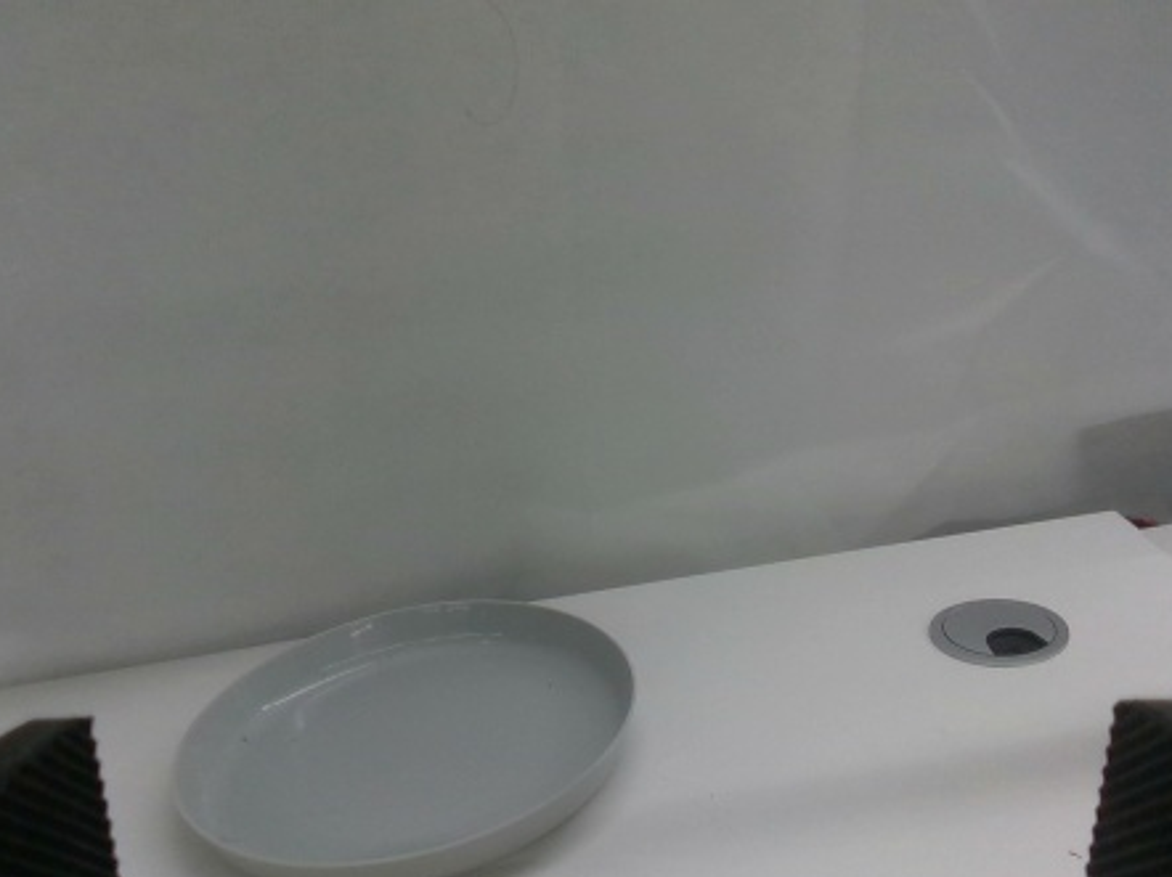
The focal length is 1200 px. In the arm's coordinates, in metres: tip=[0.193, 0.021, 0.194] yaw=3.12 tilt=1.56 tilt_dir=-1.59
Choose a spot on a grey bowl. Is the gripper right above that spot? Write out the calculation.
Grey bowl: at (409, 735)
Where the gripper would land: below the image
Error right in the image ≈ -0.090 m
Error up in the image ≈ 0.334 m
Image right, in the arm's axes = (cos(yaw), sin(yaw)) = (cos(3.12), sin(3.12)) = (-1.000, 0.022)
Image up, in the arm's axes = (-sin(yaw), cos(yaw)) = (-0.022, -1.000)
Move = error right × image right + error up × image up = -0.090 × (-1.000, 0.022) + 0.334 × (-0.022, -1.000) = (0.083, -0.336) m
New position = tip + move = (0.193, 0.021) + (0.083, -0.336) = (0.276, -0.315) m
Length of the move = √(0.083² + (-0.336)²) = 0.346 m
Lined up (within 0.02 m)? 0.346 ≥ 0.02, so no
